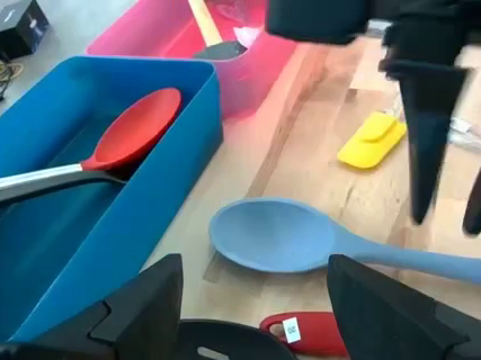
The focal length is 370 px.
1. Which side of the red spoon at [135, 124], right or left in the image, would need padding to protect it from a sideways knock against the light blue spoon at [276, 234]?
right
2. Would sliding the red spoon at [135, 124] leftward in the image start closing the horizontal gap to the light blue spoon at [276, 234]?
no
